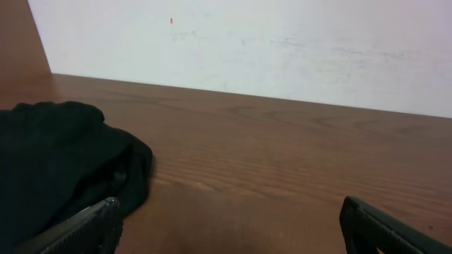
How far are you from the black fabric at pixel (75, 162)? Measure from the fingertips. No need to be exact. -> ~18cm.
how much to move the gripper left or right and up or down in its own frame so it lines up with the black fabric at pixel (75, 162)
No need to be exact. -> 14cm to the left, 5cm down.
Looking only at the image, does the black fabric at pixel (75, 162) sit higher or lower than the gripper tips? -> Higher.
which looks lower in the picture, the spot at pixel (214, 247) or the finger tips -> The spot at pixel (214, 247).
